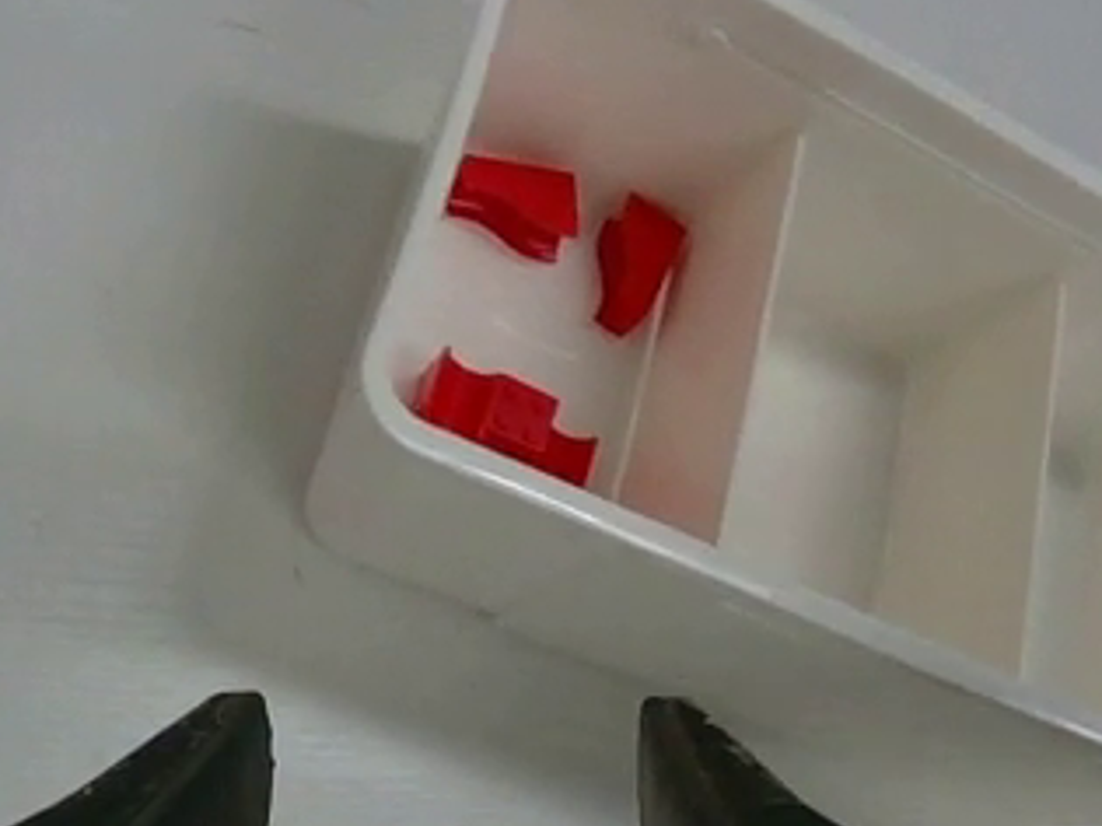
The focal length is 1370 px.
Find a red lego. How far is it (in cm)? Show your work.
Location: (638, 243)
Edge pixels: (596, 314), (664, 212)
Size in the image = √((664 - 596)² + (314 - 212)²) = 123 px
True size ≈ 3.3 cm
Distance from the camera = focal length × true size / size in the image = 1370 × 3.3 / 123 = 36.8 cm
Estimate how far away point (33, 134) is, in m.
0.324
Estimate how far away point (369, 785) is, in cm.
32.0
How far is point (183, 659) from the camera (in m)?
0.310
